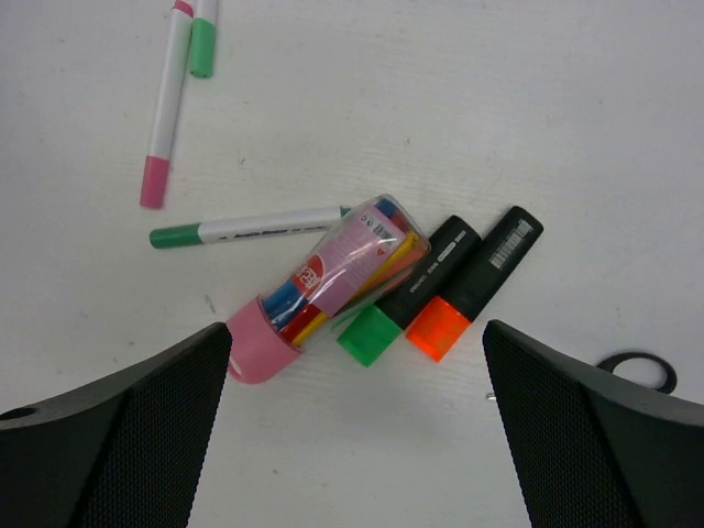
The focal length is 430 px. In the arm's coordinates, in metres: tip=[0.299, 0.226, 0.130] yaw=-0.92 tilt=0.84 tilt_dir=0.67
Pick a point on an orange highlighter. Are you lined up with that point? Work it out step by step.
Orange highlighter: pixel (468, 292)
Going straight down, the gripper lands at: (361, 299)
Error right in the picture ≈ 0.063 m
Error up in the picture ≈ 0.002 m
Picture right, in the arm's axes = (cos(yaw), sin(yaw)) = (cos(-0.92), sin(-0.92)) = (0.606, -0.796)
Picture up, in the arm's axes = (-sin(yaw), cos(yaw)) = (0.796, 0.606)
Move = error right × picture right + error up × picture up = 0.063 × (0.606, -0.796) + 0.002 × (0.796, 0.606) = (0.040, -0.049) m
New position = tip + move = (0.299, 0.226) + (0.040, -0.049) = (0.339, 0.177) m
Distance to move = √(0.040² + (-0.049)²) = 0.063 m
Lined up (within 0.02 m)? 0.063 ≥ 0.02, so no
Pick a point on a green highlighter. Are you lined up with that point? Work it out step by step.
Green highlighter: pixel (382, 321)
Going straight down, the gripper lands at: (361, 299)
Error right in the picture ≈ 0.012 m
Error up in the picture ≈ -0.015 m
Picture right, in the arm's axes = (cos(yaw), sin(yaw)) = (cos(-0.92), sin(-0.92)) = (0.606, -0.796)
Picture up, in the arm's axes = (-sin(yaw), cos(yaw)) = (0.796, 0.606)
Move = error right × picture right + error up × picture up = 0.012 × (0.606, -0.796) + (-0.015) × (0.796, 0.606) = (-0.005, -0.019) m
New position = tip + move = (0.299, 0.226) + (-0.005, -0.019) = (0.294, 0.207) m
Distance to move = √((-0.005)² + (-0.019)²) = 0.01965 m
Lined up (within 0.02 m)? 0.01965 < 0.02, so yes
